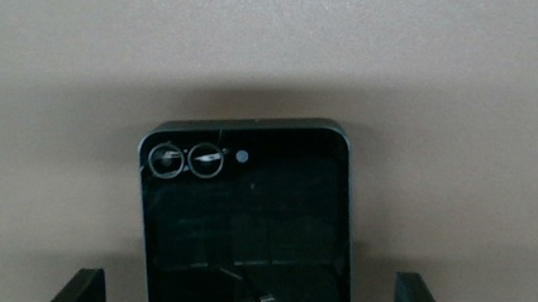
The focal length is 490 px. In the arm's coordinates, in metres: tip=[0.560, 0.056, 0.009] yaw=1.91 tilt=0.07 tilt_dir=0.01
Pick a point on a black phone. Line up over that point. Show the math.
Black phone: pixel (248, 249)
Where the gripper would land: (251, 282)
Offset right in the image ≈ 0.000 m
Offset up in the image ≈ 0.015 m
Image right, in the arm's axes = (cos(yaw), sin(yaw)) = (cos(1.91), sin(1.91)) = (-0.333, 0.943)
Image up, in the arm's axes = (-sin(yaw), cos(yaw)) = (-0.943, -0.333)
Move = offset right * image right + offset up * image up = 0.000 * (-0.333, 0.943) + 0.015 * (-0.943, -0.333) = (-0.014, -0.005) m
New position = tip + move = (0.560, 0.056) + (-0.014, -0.005) = (0.546, 0.051) m
Length of the move = sqrt((-0.014)^2 + (-0.005)^2) = 0.015 m
Lined up before moving (within 0.02 m)? 0.015 < 0.02, so yes
